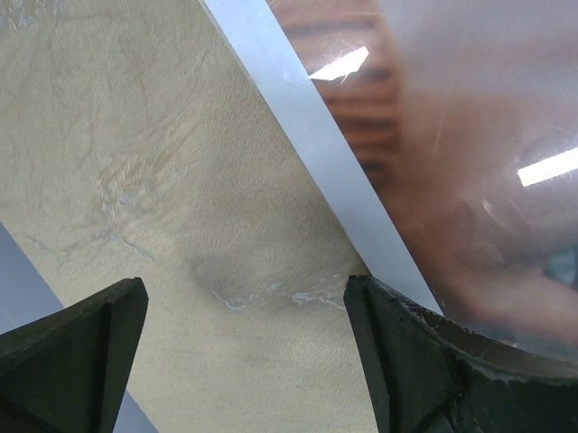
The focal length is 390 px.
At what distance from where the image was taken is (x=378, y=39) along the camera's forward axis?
0.113 meters

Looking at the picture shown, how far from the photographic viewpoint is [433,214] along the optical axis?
130 mm

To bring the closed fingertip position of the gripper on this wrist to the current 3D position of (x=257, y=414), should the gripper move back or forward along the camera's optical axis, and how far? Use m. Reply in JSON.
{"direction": "forward", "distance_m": 0.057}

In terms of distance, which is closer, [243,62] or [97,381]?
[97,381]

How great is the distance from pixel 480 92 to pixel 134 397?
242 millimetres

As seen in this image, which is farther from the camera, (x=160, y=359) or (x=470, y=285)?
(x=160, y=359)

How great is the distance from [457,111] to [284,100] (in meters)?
0.053

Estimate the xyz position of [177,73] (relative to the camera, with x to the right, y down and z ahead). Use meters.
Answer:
(-0.040, -0.051, 0.136)

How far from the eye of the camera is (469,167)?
0.395 ft

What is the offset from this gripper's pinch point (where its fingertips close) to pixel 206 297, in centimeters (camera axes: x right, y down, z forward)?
(-2.3, 1.1, 3.1)

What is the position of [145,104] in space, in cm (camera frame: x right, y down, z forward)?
(-5.4, -4.3, 14.4)

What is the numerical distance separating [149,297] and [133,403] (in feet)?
0.328

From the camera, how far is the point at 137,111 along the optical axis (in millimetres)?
146

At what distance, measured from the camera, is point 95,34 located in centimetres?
13.8

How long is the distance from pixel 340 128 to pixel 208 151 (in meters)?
0.051

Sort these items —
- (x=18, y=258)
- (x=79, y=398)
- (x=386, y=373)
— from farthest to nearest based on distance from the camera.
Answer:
(x=18, y=258) > (x=386, y=373) > (x=79, y=398)

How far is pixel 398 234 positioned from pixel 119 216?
0.120 m

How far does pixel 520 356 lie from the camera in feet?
0.255

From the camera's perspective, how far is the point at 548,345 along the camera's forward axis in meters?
0.139

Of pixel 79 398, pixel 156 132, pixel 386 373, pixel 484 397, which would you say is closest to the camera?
pixel 484 397

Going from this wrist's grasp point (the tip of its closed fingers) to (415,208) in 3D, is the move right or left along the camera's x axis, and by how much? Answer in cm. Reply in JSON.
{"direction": "right", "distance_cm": 5.7}

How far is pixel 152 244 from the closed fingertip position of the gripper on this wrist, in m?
0.055

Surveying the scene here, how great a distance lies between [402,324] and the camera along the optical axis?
10.5 cm

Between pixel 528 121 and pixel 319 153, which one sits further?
pixel 319 153

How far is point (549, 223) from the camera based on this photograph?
121 mm

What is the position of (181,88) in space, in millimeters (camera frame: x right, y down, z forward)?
(-39, -46, 138)

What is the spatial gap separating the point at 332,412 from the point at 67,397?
13.4 cm
